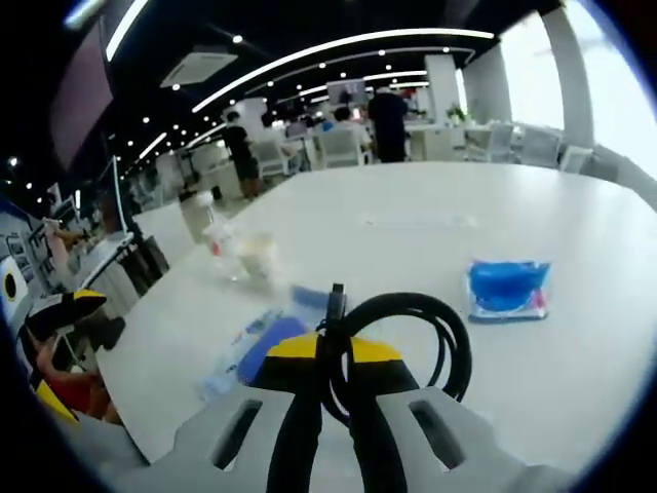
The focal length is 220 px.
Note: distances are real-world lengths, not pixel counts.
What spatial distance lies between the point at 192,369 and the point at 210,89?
521.0cm

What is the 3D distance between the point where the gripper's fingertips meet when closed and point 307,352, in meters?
0.046

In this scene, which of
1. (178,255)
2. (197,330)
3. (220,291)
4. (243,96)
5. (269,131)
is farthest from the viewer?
(243,96)

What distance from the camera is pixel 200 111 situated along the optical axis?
12.998 ft

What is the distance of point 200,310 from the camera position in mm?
330

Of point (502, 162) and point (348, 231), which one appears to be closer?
point (348, 231)

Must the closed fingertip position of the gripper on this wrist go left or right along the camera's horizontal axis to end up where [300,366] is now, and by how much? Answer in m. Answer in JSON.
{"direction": "left", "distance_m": 0.025}

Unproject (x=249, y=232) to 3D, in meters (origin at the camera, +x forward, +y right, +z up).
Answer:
(0.576, -0.233, 0.026)

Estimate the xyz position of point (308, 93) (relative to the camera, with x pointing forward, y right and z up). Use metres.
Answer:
(4.755, -0.662, 3.893)

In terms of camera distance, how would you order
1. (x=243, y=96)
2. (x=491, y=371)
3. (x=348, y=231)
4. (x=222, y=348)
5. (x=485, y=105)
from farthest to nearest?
1. (x=243, y=96)
2. (x=485, y=105)
3. (x=348, y=231)
4. (x=222, y=348)
5. (x=491, y=371)

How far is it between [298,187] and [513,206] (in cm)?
77.2

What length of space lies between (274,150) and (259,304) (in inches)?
104.81

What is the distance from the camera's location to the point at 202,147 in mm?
4097

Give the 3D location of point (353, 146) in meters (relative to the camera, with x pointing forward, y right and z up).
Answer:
(2.323, 0.229, 1.095)

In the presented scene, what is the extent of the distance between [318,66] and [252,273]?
5.519 metres

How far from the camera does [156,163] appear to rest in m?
3.481

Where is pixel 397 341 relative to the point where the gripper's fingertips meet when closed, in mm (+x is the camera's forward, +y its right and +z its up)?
(97, 62, -59)

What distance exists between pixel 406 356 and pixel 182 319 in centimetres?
37.5

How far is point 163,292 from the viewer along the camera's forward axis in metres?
0.402

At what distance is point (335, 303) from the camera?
130 millimetres

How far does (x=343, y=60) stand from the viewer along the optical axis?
3801 millimetres

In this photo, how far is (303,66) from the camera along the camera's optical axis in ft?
12.723

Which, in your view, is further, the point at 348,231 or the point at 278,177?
the point at 278,177

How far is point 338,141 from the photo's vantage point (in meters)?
2.361

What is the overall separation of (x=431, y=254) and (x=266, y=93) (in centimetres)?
602.4

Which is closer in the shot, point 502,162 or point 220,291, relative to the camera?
point 220,291

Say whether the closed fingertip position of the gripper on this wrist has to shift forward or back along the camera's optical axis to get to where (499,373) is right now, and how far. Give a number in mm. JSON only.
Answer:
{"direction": "forward", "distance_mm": 19}
